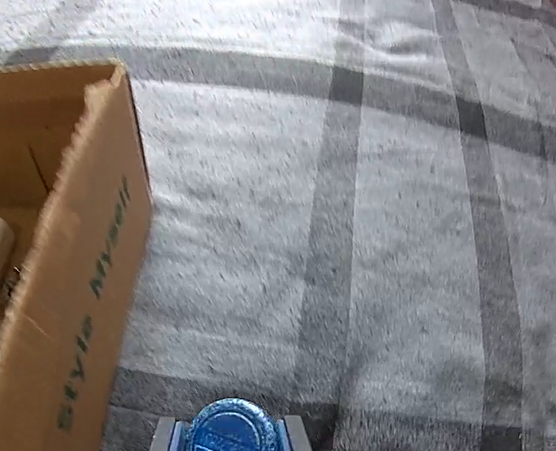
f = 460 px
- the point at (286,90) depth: 374 mm.
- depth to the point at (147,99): 358 mm.
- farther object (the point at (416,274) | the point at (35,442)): The point at (416,274).
